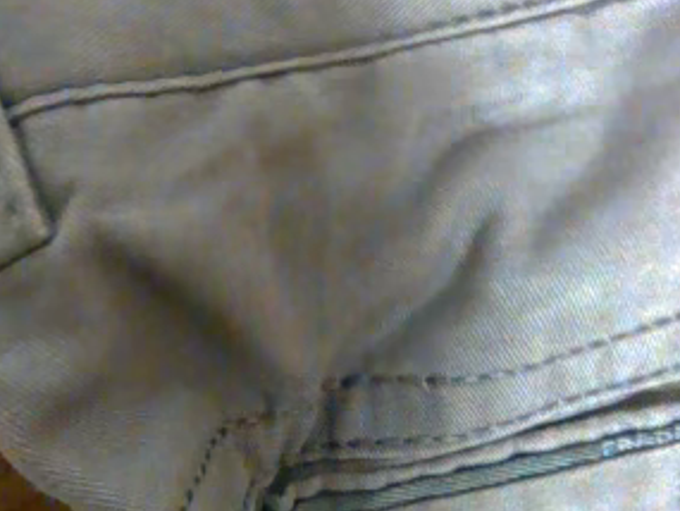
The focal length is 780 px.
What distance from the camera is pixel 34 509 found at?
9.7 centimetres

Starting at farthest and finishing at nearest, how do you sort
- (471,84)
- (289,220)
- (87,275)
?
(471,84), (289,220), (87,275)

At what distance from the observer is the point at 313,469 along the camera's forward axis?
11.6 cm

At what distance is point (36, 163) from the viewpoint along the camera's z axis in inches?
3.88

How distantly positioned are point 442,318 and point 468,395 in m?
0.013

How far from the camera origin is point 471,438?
0.129m

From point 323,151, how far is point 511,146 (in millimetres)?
37

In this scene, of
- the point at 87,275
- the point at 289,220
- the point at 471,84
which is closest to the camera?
the point at 87,275

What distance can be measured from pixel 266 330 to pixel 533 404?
2.01 inches

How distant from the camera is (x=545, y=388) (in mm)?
137

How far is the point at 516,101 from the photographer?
143mm

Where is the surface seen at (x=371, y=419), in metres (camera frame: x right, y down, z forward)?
(0.004, 0.026, 0.122)

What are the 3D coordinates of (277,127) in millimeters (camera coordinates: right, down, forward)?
(-10, -19, 120)

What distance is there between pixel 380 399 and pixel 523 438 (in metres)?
0.028

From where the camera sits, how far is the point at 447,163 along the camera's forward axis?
5.32 inches

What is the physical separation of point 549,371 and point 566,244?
23mm

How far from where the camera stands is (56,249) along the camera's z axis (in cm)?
9.5

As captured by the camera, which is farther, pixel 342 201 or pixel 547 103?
pixel 547 103

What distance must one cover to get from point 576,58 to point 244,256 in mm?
77

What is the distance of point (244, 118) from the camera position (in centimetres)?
11.7

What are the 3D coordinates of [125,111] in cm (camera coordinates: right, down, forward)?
(-3.0, -2.0, 10.7)

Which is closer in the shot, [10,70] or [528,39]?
[10,70]

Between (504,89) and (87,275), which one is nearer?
(87,275)
